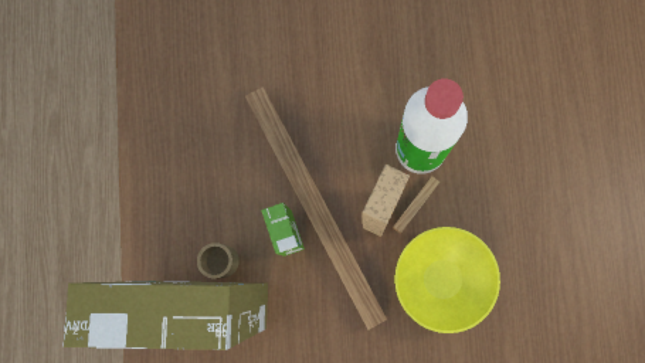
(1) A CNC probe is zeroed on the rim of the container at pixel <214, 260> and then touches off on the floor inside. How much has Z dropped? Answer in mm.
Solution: 25
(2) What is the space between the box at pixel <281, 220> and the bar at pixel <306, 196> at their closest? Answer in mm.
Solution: 14
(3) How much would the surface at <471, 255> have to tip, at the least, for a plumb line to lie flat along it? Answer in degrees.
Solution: 46
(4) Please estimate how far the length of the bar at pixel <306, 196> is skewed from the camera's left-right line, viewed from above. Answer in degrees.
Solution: 62
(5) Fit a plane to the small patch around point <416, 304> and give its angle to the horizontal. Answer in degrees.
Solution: 46
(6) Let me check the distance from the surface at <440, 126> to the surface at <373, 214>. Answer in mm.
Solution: 95
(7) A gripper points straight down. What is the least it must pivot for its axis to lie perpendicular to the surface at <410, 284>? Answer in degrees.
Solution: 44
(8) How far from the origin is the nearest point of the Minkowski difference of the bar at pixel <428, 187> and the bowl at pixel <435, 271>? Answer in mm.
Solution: 23
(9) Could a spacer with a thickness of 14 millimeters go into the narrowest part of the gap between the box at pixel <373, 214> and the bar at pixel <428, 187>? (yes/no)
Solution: no
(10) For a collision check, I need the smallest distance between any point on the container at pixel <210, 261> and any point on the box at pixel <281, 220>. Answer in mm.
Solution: 49
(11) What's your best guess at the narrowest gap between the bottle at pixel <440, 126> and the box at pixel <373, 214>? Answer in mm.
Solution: 36
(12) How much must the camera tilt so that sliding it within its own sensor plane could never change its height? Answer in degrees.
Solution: 11
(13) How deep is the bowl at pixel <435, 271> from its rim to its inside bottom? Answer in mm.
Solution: 32
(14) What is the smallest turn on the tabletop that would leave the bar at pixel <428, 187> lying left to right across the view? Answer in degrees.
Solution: 52
